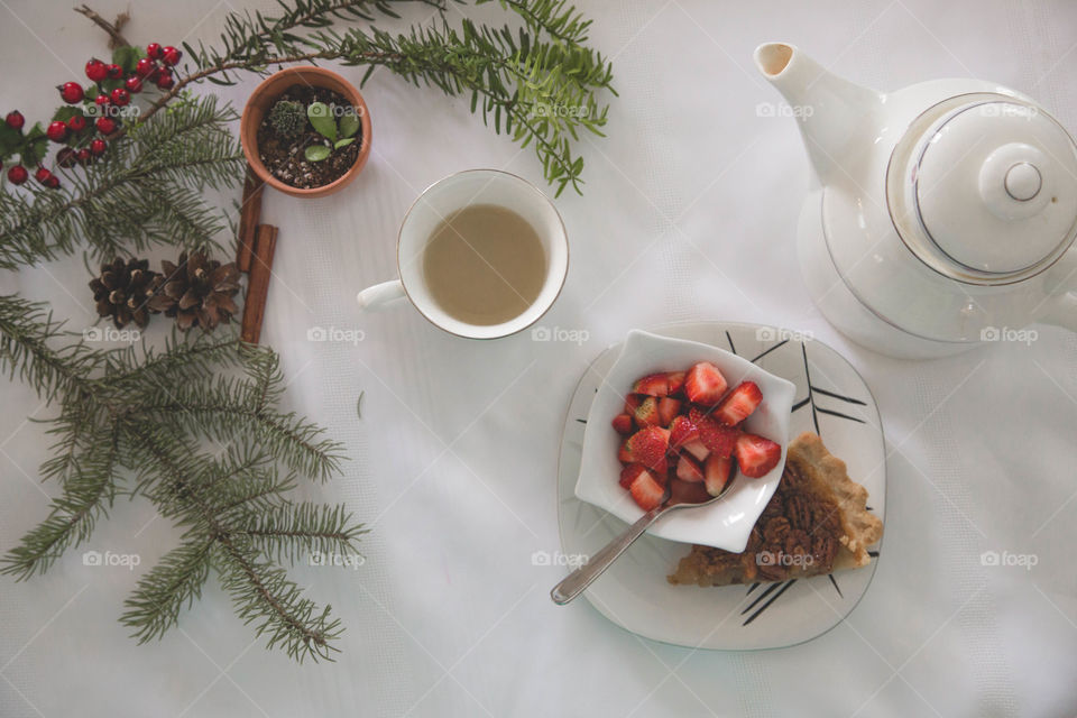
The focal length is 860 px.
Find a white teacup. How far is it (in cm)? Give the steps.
Pixel: (451, 203)
Edges: (357, 297), (557, 212)
Apparent size = √((557 − 357)² + (297 − 212)²) = 217 px
Actual size ≈ 11.4 cm
Distance from the camera = focal length × actual size / apparent size = 860 × 11.4 / 217 = 45.2 cm
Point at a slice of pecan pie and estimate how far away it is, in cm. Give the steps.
Pixel: (797, 527)
Edges: (671, 581), (862, 487)
Apparent size = √((862 − 671)² + (581 − 487)²) = 213 px
Actual size ≈ 11.5 cm
Distance from the camera = focal length × actual size / apparent size = 860 × 11.5 / 213 = 46.4 cm
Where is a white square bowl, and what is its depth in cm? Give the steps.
Pixel: (607, 442)
Edges: (614, 364), (755, 521)
Apparent size = √((755 − 614)² + (521 − 364)²) = 211 px
Actual size ≈ 11.0 cm
Distance from the camera = focal length × actual size / apparent size = 860 × 11.0 / 211 = 44.8 cm
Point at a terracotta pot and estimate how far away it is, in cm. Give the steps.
Pixel: (267, 102)
Edges: (247, 100), (369, 154)
Apparent size = √((369 − 247)² + (154 − 100)²) = 133 px
Actual size ≈ 7.2 cm
Distance from the camera = focal length × actual size / apparent size = 860 × 7.2 / 133 = 46.6 cm
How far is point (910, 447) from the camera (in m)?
0.498
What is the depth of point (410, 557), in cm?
49.2
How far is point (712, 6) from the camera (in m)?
0.499
